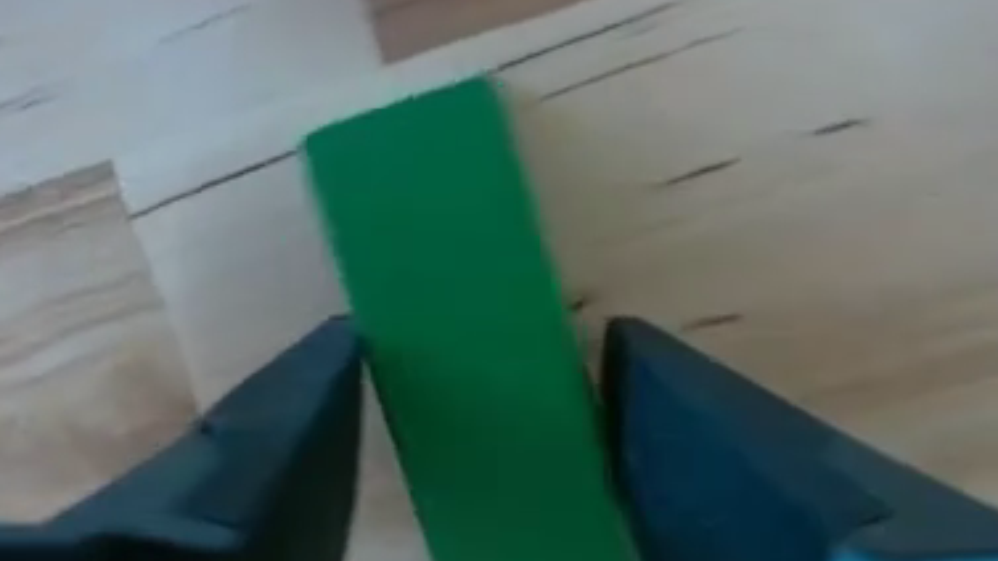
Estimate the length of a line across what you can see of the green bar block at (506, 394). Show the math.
True size ≈ 2.2 cm
Edges: (392, 431), (584, 370)
Size in pixels = √((584 − 392)² + (431 − 370)²) = 201 px
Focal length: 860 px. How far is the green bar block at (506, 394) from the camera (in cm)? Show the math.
Depth = focal length × true size ÷ size in pixels = 860 × 2.2 ÷ 201 = 9.4 cm
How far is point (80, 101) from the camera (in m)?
0.113
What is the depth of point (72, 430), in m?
0.121
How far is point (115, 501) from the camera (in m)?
0.062
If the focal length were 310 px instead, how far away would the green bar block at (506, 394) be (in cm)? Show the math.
Depth = focal length × true size ÷ size in pixels = 310 × 2.2 ÷ 201 = 3.4 cm
